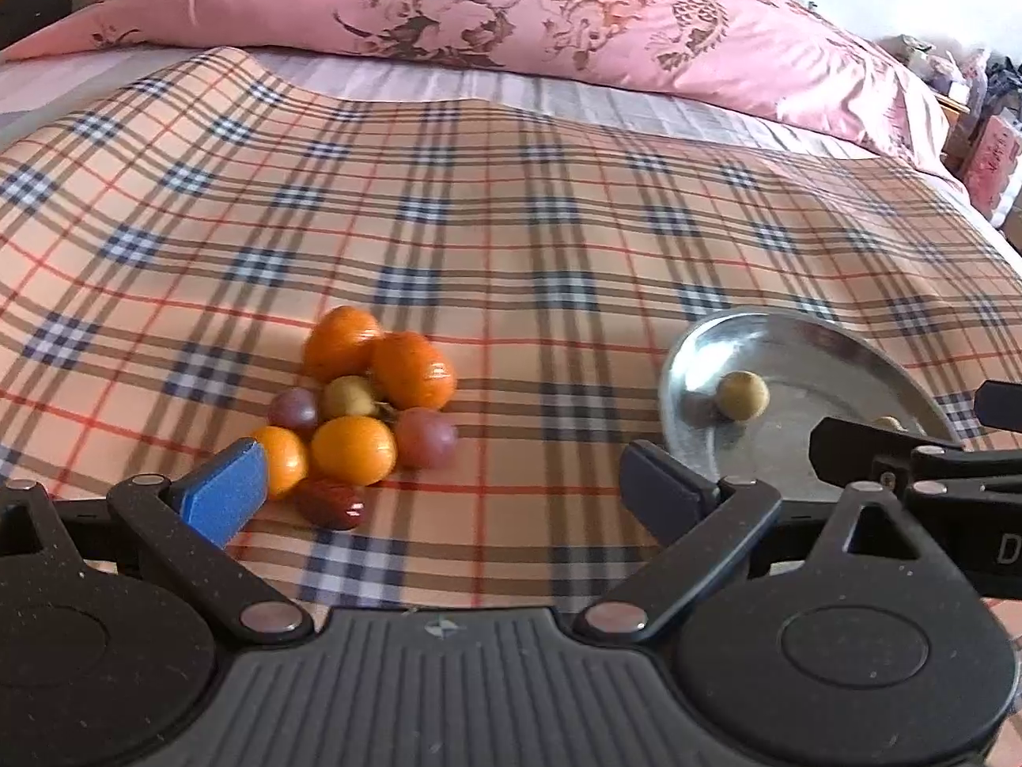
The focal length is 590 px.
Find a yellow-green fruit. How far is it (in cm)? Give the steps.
Pixel: (350, 397)
Opposite edges: (319, 399), (373, 395)
Apparent span = √((373 − 319)² + (399 − 395)²) = 54 px
True span ≈ 2.6 cm
Distance = focal length × true span ÷ apparent span = 590 × 2.6 ÷ 54 = 28.4 cm
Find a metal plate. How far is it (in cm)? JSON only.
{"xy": [702, 358], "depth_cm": 30.9}
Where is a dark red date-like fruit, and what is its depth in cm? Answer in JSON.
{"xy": [331, 504], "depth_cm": 23.4}
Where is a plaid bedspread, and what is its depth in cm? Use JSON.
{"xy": [480, 231], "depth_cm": 43.6}
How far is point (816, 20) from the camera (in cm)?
103.7
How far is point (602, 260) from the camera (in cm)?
40.2
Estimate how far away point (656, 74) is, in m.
0.776
